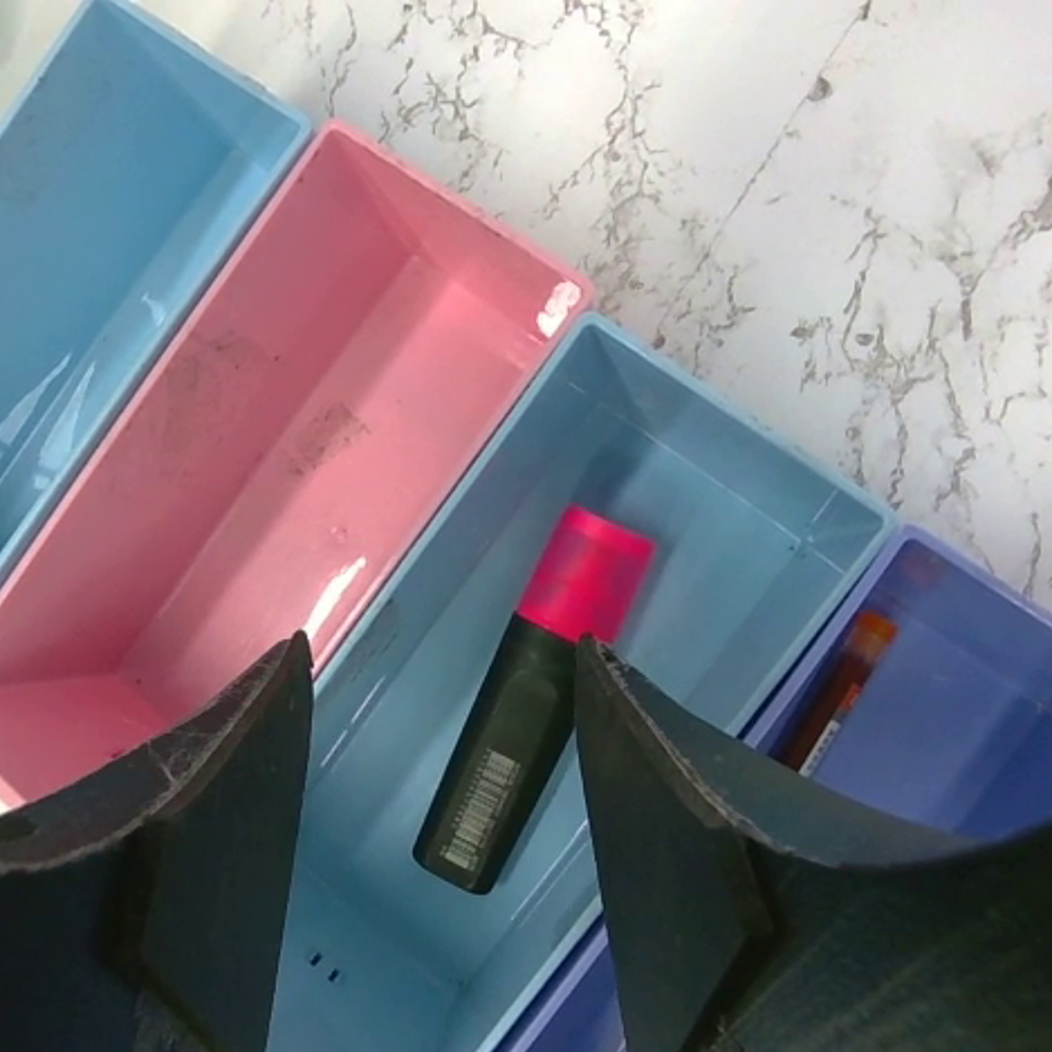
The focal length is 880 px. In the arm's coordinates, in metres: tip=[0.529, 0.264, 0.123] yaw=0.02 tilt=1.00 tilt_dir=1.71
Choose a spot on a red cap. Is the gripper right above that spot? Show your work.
Red cap: pixel (584, 584)
Going straight down, the gripper lands at: (501, 657)
Offset right in the picture ≈ 0.021 m
Offset up in the picture ≈ 0.019 m
Picture right, in the arm's axes = (cos(yaw), sin(yaw)) = (cos(0.02), sin(0.02)) = (1.000, 0.020)
Picture up, in the arm's axes = (-sin(yaw), cos(yaw)) = (-0.020, 1.000)
Move = offset right × picture right + offset up × picture up = 0.021 × (1.000, 0.020) + 0.019 × (-0.020, 1.000) = (0.021, 0.019) m
Goal = tip + move = (0.529, 0.264) + (0.021, 0.019) = (0.550, 0.283) m
Length of the move = √(0.021² + 0.019²) = 0.028 m
Lined up (within 0.02 m)? 0.028 ≥ 0.02, so no
